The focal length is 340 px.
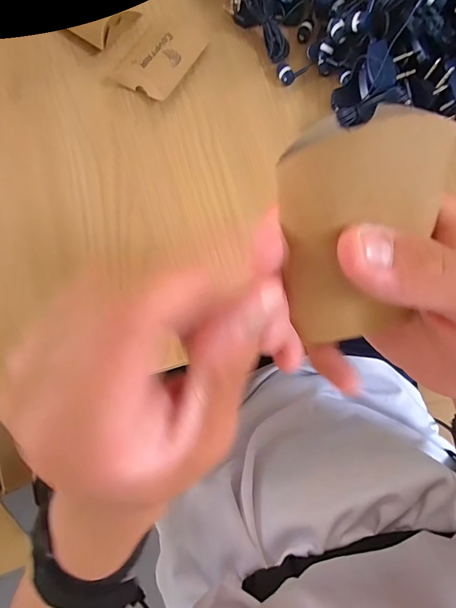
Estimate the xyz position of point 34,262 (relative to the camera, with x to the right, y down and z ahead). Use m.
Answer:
(-0.159, -0.034, 0.276)

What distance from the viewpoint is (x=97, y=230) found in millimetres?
282

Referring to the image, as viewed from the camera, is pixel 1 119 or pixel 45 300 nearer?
pixel 45 300

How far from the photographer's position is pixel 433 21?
24.5 centimetres

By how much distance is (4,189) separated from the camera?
0.950ft

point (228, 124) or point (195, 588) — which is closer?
point (228, 124)

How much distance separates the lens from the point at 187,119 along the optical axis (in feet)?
0.986

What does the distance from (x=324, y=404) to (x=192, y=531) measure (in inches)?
7.75

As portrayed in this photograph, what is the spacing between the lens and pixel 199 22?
314 mm

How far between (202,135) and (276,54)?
10.0 centimetres

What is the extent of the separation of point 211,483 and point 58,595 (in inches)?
7.79

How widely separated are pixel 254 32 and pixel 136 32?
109 millimetres

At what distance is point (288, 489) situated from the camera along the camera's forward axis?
336mm

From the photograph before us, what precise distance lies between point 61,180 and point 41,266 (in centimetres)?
7.8

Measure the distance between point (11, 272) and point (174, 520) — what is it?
30.2 cm

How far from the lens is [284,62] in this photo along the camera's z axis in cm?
30.1

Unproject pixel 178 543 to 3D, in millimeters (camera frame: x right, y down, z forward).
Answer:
(-52, 249, 350)

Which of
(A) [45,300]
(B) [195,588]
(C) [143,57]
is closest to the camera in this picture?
(A) [45,300]

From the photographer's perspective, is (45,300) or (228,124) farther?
(228,124)

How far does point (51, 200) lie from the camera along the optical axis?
0.285 meters

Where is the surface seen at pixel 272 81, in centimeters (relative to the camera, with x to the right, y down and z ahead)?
(4.1, -20.3, 30.5)

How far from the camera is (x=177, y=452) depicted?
0.105m

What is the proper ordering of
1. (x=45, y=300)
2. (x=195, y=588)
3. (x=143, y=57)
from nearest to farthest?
(x=45, y=300) → (x=143, y=57) → (x=195, y=588)
